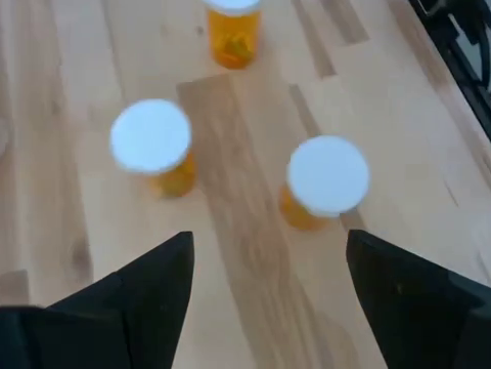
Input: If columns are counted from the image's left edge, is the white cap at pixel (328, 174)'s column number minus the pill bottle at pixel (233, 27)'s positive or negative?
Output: Positive
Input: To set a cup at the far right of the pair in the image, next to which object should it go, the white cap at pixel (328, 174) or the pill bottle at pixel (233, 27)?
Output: The white cap
